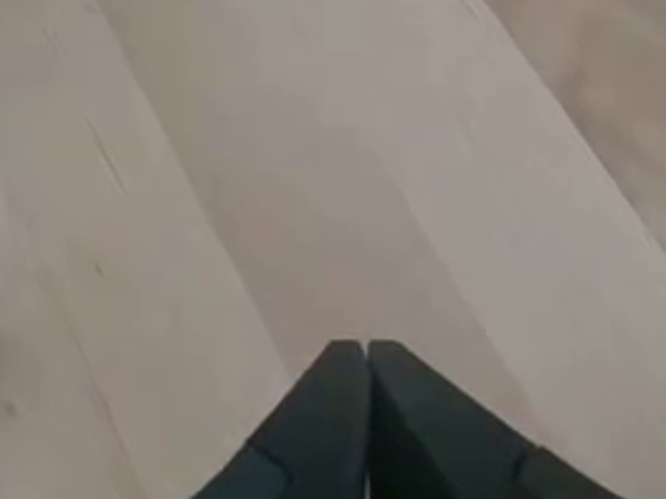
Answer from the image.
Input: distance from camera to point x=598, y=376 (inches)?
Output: 7.6in.
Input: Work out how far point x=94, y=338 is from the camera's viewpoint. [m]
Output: 0.216m.
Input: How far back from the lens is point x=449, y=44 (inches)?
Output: 8.7in.
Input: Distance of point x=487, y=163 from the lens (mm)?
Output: 212mm.
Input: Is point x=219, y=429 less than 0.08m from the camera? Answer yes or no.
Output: No.
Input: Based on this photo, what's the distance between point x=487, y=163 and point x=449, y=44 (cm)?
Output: 3.5cm.
